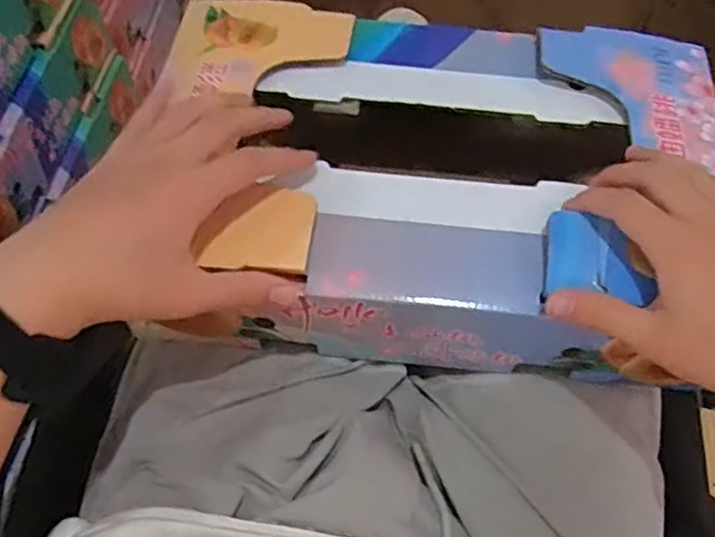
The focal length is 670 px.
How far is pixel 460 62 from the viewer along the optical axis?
1.721 ft

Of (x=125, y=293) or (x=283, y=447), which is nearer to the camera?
(x=125, y=293)

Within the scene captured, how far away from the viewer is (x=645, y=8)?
1616 millimetres

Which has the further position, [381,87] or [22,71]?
[22,71]

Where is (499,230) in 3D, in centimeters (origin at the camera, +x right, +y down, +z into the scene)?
(9.2, -2.4, 43.2)

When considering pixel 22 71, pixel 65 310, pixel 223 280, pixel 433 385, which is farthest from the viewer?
pixel 22 71

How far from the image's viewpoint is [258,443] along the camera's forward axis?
16.72 inches

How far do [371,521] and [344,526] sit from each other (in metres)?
0.02

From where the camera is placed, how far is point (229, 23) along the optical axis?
0.54 metres

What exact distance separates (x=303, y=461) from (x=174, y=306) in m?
0.12

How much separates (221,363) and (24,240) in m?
0.16

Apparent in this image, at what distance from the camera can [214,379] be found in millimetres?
473

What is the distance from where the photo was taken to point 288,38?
0.53 meters

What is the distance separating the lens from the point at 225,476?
0.41 m

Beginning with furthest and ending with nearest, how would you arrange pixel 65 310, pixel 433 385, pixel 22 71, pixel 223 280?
pixel 22 71, pixel 433 385, pixel 223 280, pixel 65 310

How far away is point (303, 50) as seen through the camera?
52.4 cm

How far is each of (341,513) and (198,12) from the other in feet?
1.30

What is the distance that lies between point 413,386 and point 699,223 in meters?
0.21

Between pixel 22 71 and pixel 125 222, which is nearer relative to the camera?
pixel 125 222

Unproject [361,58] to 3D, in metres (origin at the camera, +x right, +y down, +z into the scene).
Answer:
(0.003, -0.158, 0.524)

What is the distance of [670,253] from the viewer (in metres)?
0.36

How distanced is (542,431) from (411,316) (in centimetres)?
12.4

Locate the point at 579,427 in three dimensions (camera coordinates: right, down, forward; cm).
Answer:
(14.9, 10.7, 43.8)
